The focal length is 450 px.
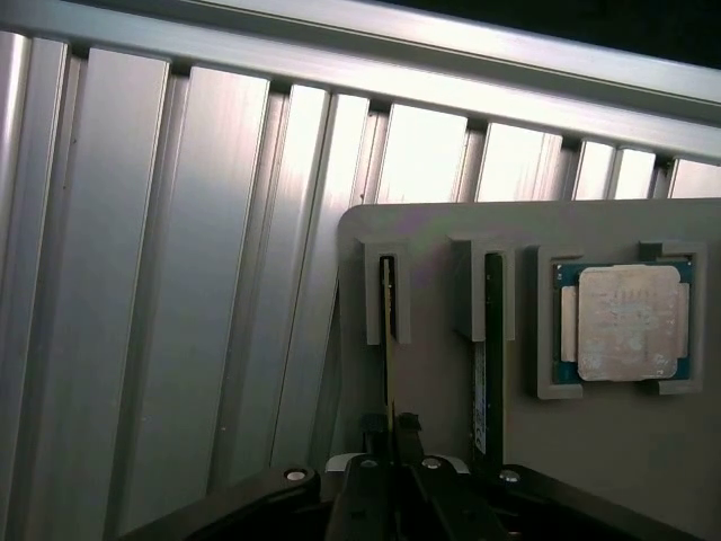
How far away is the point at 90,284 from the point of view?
0.176 metres

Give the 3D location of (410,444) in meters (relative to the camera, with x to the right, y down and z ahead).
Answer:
(0.014, 0.046, 0.120)

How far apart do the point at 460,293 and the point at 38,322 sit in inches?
6.59

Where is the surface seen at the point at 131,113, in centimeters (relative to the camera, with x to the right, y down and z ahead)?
(-9.0, -6.4, 17.3)

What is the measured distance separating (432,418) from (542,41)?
0.157 metres

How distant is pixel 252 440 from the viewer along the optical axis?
0.182 meters

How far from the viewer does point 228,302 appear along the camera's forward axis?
179 millimetres

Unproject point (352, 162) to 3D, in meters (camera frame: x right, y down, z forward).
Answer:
(-0.003, -0.045, 0.177)

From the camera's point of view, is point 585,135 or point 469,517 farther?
point 585,135

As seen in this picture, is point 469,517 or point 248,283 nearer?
point 469,517

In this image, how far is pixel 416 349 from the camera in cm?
17.4

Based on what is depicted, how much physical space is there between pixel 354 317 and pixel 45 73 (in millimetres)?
154

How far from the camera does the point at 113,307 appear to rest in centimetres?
17.7

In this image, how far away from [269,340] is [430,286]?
0.224 ft

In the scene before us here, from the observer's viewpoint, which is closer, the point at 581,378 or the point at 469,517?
the point at 469,517

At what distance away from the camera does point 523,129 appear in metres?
0.179

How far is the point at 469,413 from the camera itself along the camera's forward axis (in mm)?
176

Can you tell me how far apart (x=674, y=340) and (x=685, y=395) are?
0.033 meters

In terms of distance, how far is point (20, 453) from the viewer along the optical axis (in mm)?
179

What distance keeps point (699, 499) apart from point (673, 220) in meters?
0.117

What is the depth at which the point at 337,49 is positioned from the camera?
17.5cm
